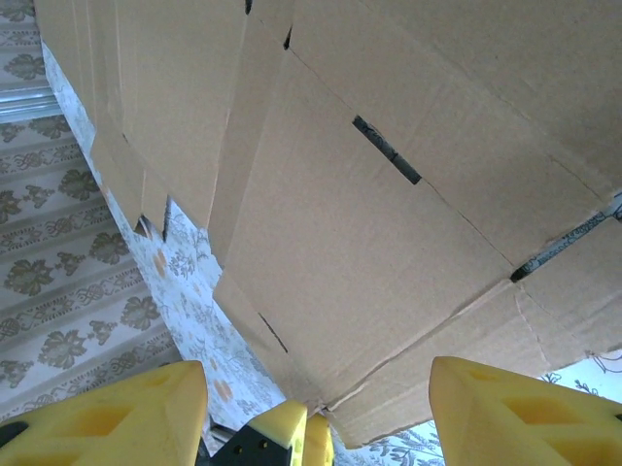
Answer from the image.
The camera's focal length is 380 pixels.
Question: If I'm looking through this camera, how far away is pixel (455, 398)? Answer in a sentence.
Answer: That's 0.079 m.

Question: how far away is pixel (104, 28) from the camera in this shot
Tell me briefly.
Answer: Somewhere near 0.358 m.

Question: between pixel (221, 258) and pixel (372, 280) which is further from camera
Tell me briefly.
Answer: Pixel (221, 258).

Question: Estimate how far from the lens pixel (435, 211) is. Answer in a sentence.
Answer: The depth is 0.161 m.

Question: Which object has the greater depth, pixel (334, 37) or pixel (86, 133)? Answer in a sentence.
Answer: The farther one is pixel (86, 133).

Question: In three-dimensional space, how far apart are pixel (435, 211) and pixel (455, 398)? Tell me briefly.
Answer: roughly 0.095 m

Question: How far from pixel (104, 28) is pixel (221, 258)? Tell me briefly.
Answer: Looks like 0.246 m.

